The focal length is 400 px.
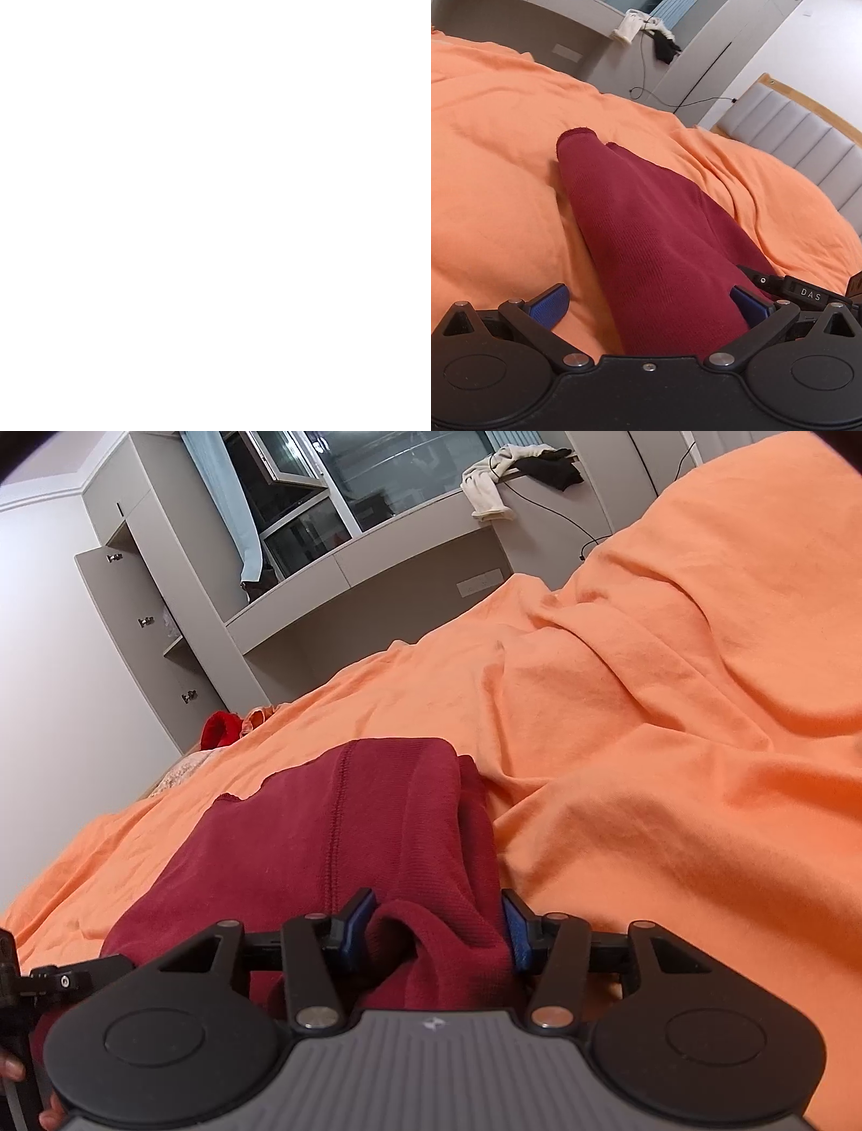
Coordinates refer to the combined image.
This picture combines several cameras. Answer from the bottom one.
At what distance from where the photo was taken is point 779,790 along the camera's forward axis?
115mm

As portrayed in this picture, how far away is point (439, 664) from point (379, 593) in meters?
1.949

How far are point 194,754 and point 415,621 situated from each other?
1.531m

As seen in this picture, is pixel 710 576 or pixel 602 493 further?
pixel 602 493

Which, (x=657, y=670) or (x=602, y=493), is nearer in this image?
(x=657, y=670)

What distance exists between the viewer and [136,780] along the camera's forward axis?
166.3 cm

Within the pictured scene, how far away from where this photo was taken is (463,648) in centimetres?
48.9

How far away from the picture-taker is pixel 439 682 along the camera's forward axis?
0.422 m

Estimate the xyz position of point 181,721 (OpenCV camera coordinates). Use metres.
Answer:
(-1.506, -0.506, 1.979)

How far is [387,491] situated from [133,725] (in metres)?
2.073

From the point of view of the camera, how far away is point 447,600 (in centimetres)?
209.0

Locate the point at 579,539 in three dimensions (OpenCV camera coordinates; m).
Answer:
(0.624, -1.158, 1.364)

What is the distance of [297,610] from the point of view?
67.44 inches

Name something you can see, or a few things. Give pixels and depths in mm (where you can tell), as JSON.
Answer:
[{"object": "cabinet", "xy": [150, 619], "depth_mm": 1794}, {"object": "grey window ledge", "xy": [377, 566]}]

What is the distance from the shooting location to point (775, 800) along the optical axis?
0.390 feet

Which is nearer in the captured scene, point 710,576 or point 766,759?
point 766,759

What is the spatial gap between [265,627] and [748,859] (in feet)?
7.073

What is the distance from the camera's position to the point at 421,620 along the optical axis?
7.129 feet
